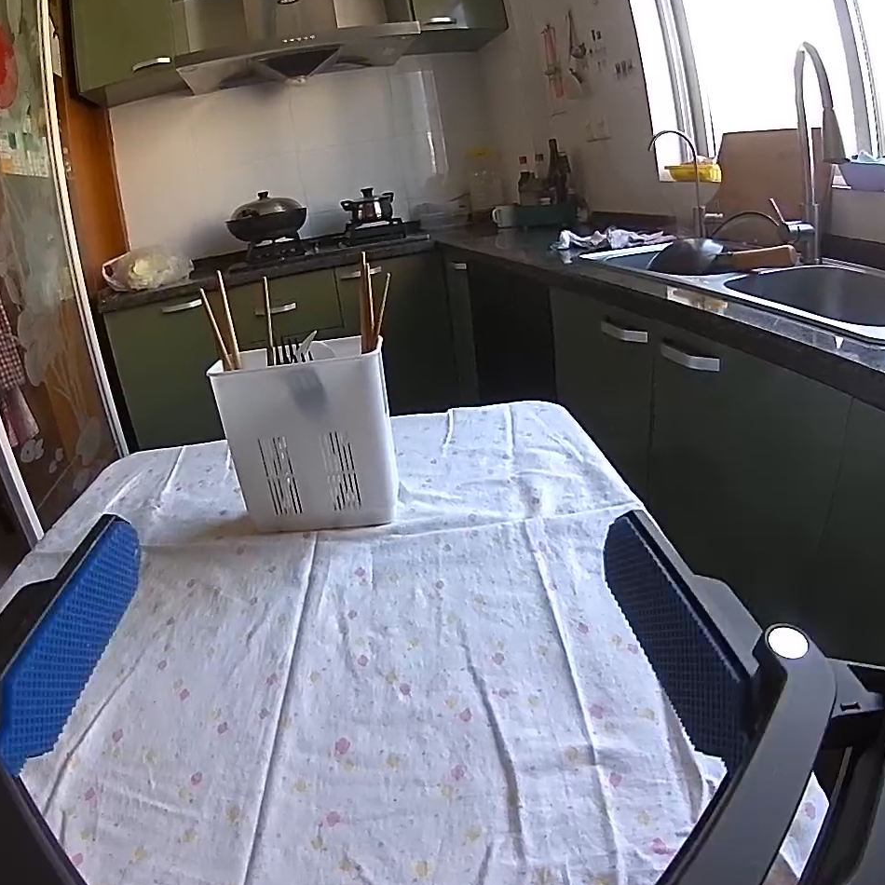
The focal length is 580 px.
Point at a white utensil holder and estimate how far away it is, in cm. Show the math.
Position in the image: (305, 428)
Endpoints: (230, 449), (390, 427)
Span in the image = √((390 - 230)² + (449 - 427)²) = 162 px
Physical span ≈ 13.9 cm
Distance = focal length × physical span / span in the image = 580 × 13.9 / 162 = 49.8 cm
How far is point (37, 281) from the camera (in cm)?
151.9
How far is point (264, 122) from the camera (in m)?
2.37
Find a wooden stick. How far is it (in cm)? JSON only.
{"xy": [232, 340], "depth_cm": 50.9}
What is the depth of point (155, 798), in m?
0.24
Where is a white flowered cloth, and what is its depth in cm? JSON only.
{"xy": [418, 722], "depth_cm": 28.1}
